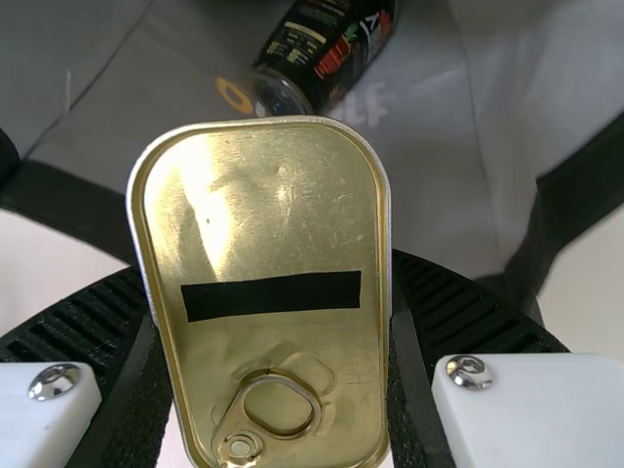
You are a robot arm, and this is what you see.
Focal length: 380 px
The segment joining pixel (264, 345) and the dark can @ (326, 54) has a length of 24 cm.
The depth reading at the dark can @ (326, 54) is 27 cm.
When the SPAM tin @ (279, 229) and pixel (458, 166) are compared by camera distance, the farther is pixel (458, 166).
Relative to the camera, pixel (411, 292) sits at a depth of 9 cm.
